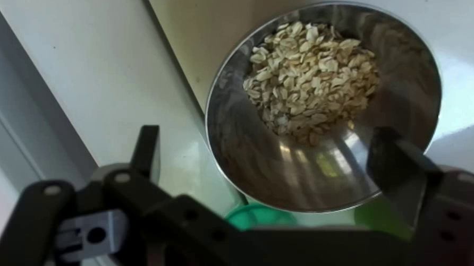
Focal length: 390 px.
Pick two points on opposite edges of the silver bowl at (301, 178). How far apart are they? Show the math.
Actual span: about 12.1 cm
Edges: (236, 186), (407, 25)
Span in the image = sqrt((407 - 236)^2 + (186 - 25)^2) = 235 px
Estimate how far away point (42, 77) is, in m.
0.269
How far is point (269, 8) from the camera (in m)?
0.245
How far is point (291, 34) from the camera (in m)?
0.230
